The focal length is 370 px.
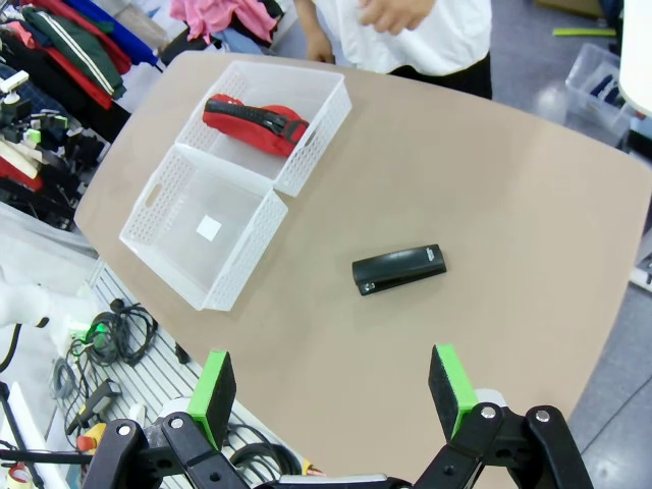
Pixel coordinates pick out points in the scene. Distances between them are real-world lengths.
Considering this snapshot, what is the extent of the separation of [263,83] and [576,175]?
596mm

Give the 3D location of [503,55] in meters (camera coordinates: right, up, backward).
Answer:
(0.907, 1.007, -1.558)

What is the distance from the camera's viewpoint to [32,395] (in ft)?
5.449

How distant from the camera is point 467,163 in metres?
0.499

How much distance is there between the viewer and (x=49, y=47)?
123.5 cm

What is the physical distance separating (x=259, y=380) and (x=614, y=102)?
1777 mm

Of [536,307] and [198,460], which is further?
[536,307]

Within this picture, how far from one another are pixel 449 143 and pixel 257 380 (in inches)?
17.91

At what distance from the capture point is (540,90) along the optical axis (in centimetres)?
142.6

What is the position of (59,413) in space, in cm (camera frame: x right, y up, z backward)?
(-86.4, -52.1, -89.4)

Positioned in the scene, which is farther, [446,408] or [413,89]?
[413,89]

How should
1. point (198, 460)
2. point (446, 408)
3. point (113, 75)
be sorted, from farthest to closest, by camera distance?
point (113, 75) > point (446, 408) > point (198, 460)

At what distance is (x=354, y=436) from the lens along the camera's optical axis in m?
0.440

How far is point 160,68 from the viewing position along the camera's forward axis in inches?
72.81

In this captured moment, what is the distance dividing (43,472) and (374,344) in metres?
1.058

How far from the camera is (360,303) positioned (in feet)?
1.631

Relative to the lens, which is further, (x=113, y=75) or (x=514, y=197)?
(x=113, y=75)

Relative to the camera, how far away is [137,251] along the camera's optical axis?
0.614m

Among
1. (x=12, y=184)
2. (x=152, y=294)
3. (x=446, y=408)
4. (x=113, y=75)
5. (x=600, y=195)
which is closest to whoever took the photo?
(x=446, y=408)

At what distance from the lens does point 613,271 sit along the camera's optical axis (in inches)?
14.66

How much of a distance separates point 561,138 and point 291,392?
539mm

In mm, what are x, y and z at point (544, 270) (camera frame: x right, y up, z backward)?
(276, -23, -413)

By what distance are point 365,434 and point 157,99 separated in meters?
0.968
